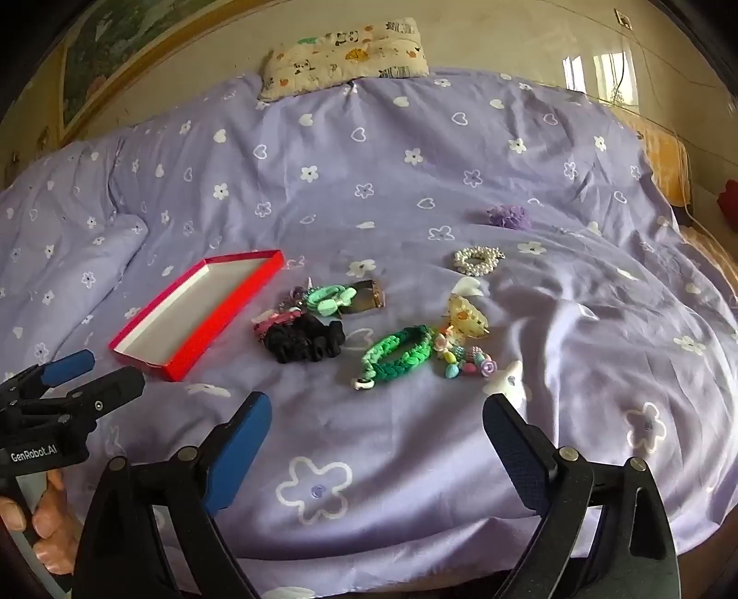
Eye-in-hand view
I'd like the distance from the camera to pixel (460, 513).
12.4 cm
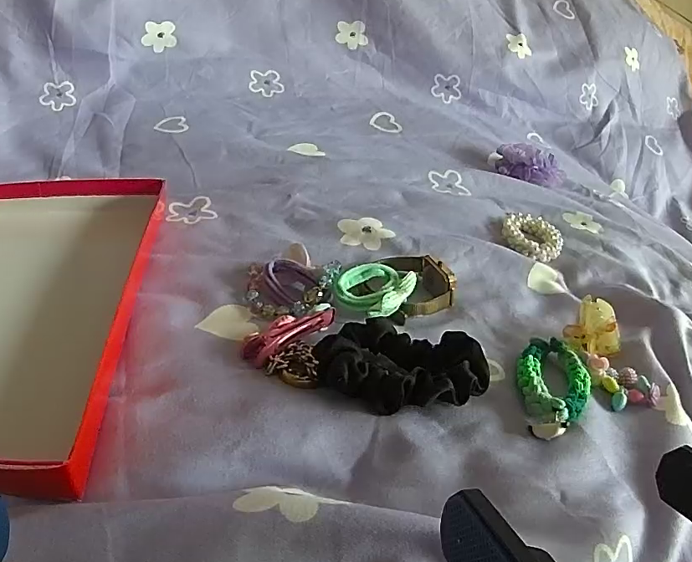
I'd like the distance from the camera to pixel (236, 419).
22.8 cm
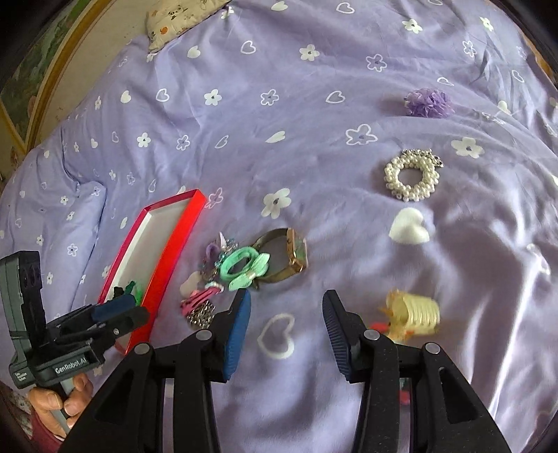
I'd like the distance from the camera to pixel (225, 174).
35.3 cm
